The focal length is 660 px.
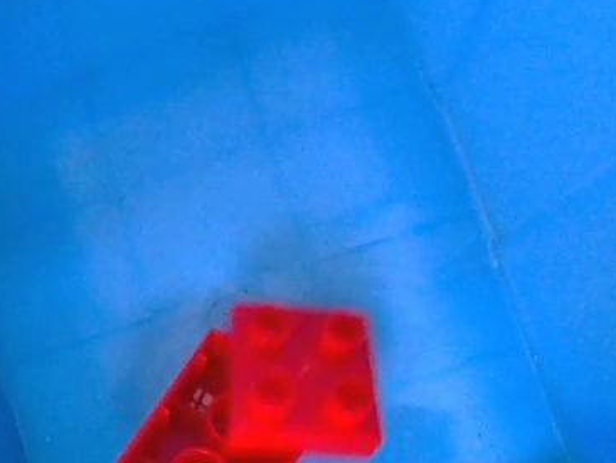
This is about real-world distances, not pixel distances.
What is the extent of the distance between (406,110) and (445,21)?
0.02m

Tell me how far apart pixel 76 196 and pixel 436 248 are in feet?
0.30

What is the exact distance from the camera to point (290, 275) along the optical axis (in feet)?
0.52

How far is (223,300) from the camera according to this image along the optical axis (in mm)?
158

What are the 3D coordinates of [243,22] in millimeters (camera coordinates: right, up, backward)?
(-17, 53, -170)

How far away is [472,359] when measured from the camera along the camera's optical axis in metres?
0.15

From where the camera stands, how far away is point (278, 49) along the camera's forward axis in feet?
0.55

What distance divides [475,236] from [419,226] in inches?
0.50

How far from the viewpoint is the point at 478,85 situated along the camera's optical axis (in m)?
0.15

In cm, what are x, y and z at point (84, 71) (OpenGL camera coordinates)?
(-5.9, 4.2, -17.0)

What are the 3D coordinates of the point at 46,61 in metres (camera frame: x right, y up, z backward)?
(-0.070, 0.045, -0.170)

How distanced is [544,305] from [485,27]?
0.06m

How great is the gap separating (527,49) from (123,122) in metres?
0.10

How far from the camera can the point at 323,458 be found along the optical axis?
0.502 feet

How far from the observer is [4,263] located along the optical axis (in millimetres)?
160

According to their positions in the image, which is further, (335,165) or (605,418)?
(335,165)

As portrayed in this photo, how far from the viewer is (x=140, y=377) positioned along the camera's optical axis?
156 mm

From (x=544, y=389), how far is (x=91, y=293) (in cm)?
10.9

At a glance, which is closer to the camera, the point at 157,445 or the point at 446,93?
the point at 157,445

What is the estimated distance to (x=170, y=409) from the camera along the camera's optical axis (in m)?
0.13
